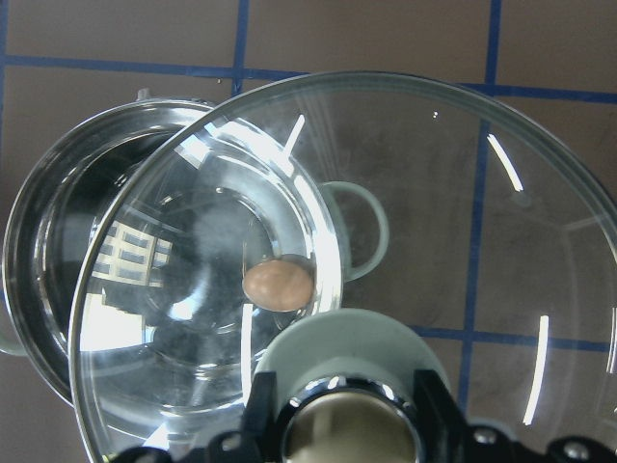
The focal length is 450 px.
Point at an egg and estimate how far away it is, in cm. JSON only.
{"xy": [281, 294], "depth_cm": 29.2}
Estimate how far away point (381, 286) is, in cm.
40.2
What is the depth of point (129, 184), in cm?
18.8
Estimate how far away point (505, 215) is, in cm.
37.8
